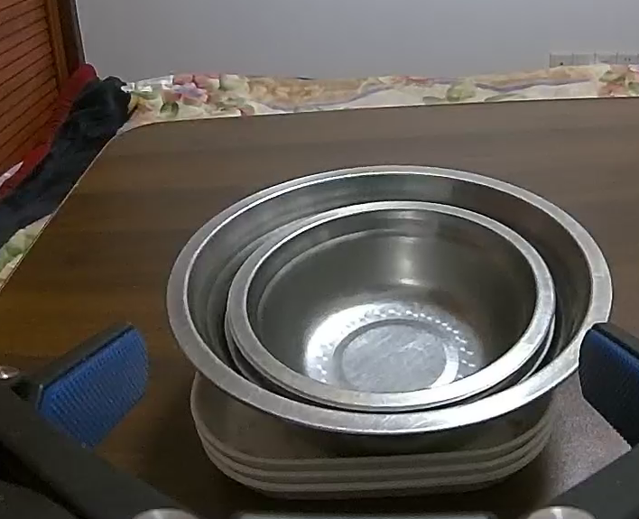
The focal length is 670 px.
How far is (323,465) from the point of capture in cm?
24.2

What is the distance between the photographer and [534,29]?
2110mm

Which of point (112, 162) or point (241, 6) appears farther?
point (241, 6)

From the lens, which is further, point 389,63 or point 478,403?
point 389,63

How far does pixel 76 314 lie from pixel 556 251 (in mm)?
269

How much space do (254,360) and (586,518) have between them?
0.645ft

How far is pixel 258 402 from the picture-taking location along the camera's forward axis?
21.9cm

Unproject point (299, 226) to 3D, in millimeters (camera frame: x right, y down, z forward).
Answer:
(-9, -15, 309)

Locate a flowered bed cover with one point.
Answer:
[362,91]

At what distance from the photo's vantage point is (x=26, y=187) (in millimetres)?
1038

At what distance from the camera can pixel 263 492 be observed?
0.258 metres

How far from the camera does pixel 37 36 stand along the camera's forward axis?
3.920ft

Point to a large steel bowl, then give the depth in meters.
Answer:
(578, 269), 0.262 meters

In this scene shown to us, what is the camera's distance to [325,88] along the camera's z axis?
1.532 metres

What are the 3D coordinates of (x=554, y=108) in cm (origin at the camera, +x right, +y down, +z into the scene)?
(22.2, -14.0, 59.9)

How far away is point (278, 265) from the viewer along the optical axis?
0.303 meters

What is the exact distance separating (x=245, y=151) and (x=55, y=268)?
0.207m

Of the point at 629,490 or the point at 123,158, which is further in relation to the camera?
the point at 123,158

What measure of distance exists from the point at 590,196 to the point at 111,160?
402 millimetres
